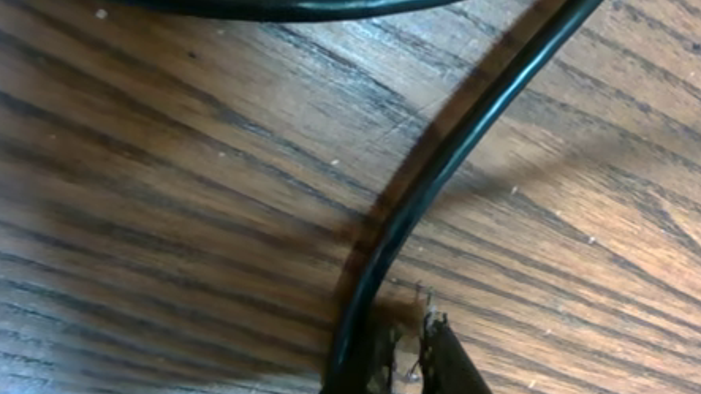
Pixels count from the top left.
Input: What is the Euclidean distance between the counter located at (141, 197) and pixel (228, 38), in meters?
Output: Just about 0.03 m.
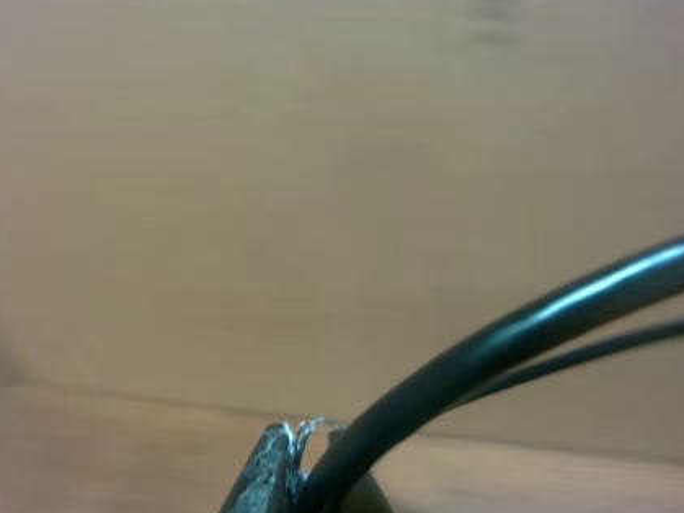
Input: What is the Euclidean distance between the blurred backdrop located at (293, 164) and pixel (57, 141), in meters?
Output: Just about 0.28 m.
